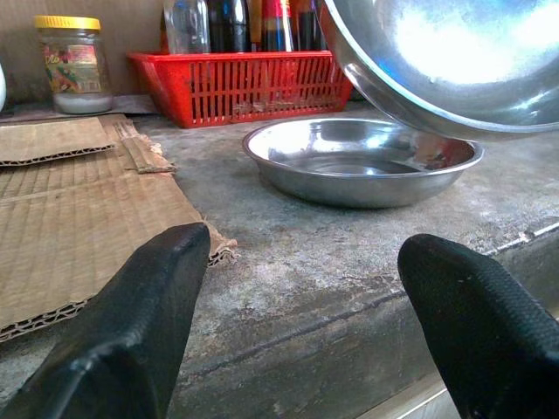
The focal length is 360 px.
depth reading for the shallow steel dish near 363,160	29.8 centimeters
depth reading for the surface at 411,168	27.7 centimeters
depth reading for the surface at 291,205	22.4 centimeters
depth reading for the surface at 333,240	18.4 centimeters
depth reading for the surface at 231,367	12.1 centimeters
